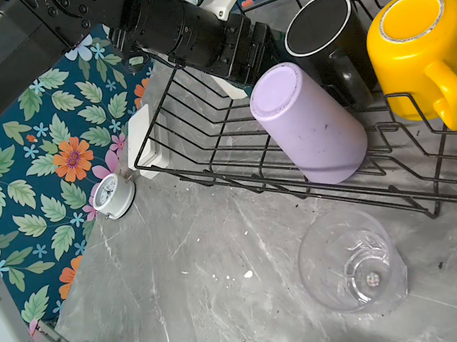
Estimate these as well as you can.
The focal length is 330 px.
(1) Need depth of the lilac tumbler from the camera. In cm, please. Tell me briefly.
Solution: I'd estimate 32.1 centimetres.
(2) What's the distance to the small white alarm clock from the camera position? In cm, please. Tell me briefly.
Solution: 67.6 centimetres or so.
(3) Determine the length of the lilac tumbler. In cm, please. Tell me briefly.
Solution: About 14.5 centimetres, I think.
